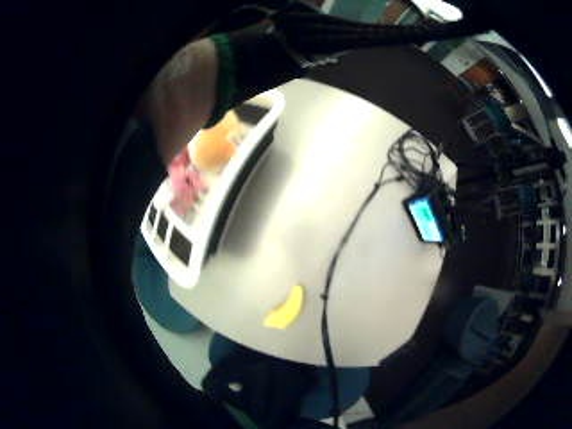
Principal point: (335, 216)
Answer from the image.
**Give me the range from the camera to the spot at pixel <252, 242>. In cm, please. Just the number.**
29.2

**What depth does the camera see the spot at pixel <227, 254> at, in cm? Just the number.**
27.7

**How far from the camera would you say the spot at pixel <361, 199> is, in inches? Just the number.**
13.2

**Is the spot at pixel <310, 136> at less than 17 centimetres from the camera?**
no

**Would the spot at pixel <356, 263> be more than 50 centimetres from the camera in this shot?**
no

